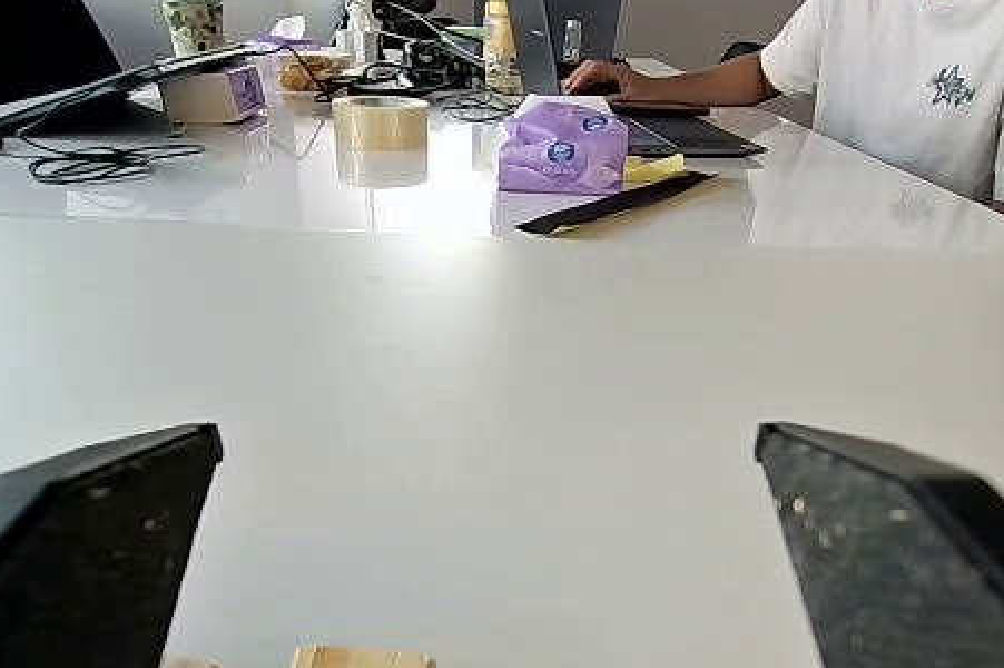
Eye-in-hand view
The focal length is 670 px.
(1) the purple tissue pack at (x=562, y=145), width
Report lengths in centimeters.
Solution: 7.4
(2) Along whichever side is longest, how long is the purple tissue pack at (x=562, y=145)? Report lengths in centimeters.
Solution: 10.6
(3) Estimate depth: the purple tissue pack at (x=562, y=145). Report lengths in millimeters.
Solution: 579
